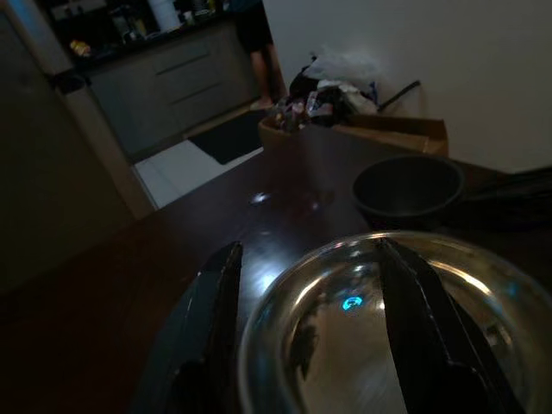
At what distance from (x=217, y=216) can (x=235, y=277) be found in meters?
0.387

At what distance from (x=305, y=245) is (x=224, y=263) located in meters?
0.289

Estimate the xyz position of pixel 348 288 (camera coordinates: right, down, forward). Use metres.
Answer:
(0.058, 0.068, 0.295)

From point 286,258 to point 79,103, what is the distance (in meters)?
0.729

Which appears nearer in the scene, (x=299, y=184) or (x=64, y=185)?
(x=299, y=184)

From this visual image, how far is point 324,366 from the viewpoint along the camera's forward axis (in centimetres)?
25.5

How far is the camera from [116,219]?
3.071 feet

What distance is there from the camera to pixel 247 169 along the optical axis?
0.573 meters

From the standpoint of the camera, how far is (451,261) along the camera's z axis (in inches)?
10.54

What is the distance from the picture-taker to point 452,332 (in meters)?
0.071

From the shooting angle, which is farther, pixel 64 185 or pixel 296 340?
pixel 64 185

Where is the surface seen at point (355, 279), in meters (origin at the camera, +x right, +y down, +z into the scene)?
(0.065, 0.061, 0.299)

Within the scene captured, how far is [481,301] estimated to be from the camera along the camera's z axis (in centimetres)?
25.0

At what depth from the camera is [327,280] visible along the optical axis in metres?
0.303

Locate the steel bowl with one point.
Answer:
(346, 344)

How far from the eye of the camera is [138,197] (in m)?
0.951

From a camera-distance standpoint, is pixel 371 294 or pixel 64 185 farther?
pixel 64 185

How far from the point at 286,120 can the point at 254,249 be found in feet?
4.060
